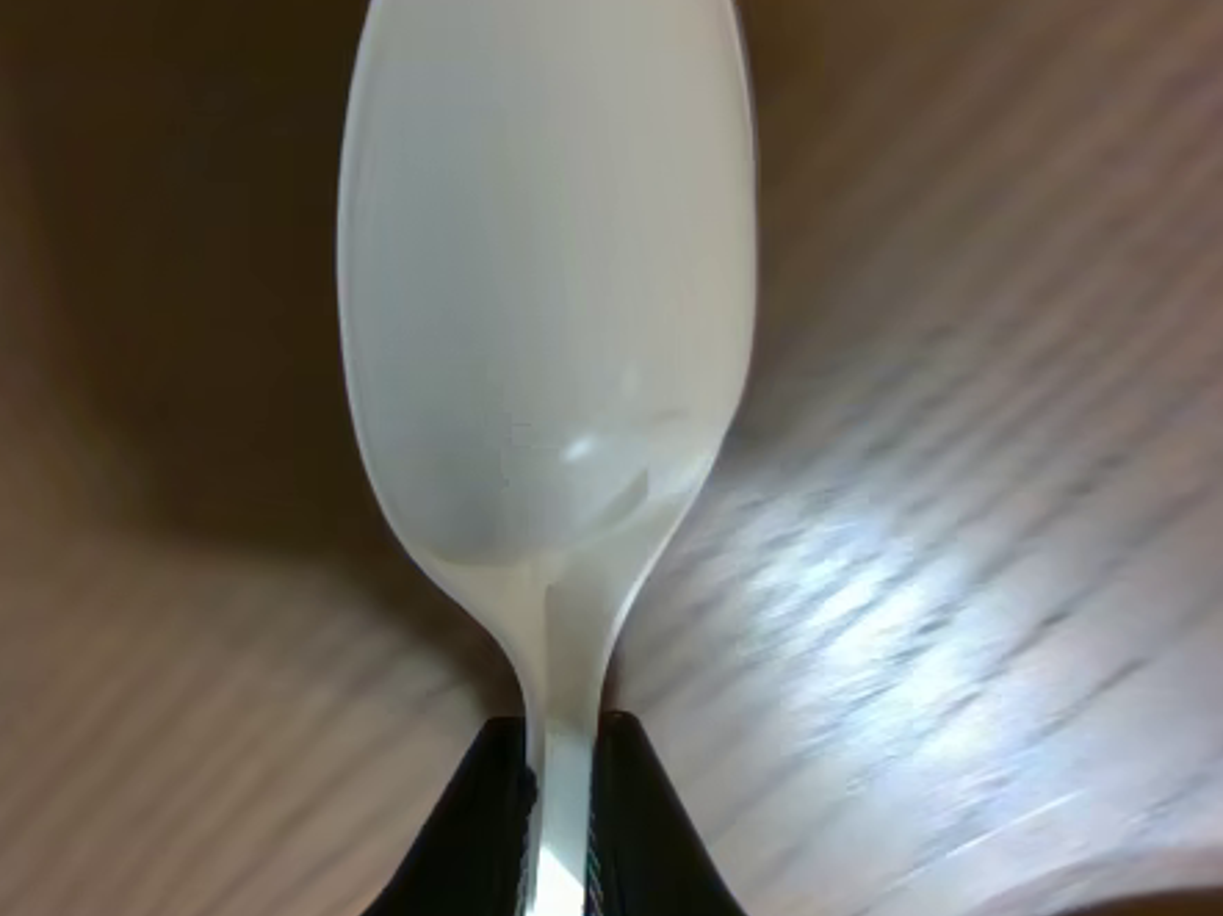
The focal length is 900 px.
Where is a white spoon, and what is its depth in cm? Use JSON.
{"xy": [549, 139], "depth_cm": 6.8}
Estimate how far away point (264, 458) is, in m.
0.089
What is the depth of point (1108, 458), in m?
0.082
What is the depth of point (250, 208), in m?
0.079
